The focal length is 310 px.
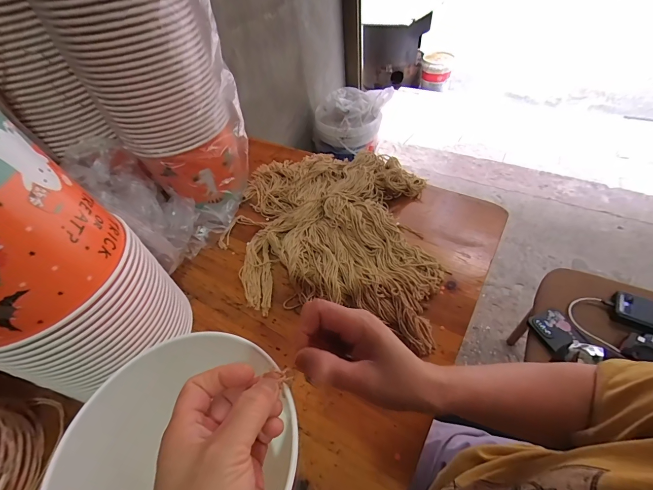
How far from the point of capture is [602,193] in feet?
4.684

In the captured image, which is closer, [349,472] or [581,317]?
[349,472]

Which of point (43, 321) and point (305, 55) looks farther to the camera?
point (305, 55)

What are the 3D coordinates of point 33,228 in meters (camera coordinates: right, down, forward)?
(-0.217, -0.013, 0.227)

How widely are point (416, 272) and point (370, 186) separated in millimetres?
170

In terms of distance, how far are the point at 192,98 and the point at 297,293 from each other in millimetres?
306

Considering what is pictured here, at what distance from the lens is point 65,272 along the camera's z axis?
249mm

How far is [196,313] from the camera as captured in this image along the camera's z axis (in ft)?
1.395

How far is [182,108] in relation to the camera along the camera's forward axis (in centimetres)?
42.5

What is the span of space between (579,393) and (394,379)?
7.91 inches

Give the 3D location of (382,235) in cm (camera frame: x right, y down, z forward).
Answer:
(7.9, -1.3, 43.6)

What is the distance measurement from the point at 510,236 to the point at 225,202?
129.4cm

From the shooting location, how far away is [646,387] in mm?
242

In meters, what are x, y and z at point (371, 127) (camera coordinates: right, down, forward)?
(0.203, -0.532, 1.388)

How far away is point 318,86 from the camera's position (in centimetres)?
145.0

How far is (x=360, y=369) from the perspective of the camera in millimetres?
221

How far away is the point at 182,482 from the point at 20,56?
52.7 cm

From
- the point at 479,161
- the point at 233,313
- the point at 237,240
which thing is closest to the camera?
the point at 233,313

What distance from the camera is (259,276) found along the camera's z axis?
17.61 inches

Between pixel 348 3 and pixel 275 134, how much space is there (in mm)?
707

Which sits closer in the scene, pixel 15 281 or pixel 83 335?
pixel 15 281

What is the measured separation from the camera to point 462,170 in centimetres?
162.4

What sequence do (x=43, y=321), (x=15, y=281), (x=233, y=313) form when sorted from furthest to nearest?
1. (x=233, y=313)
2. (x=43, y=321)
3. (x=15, y=281)
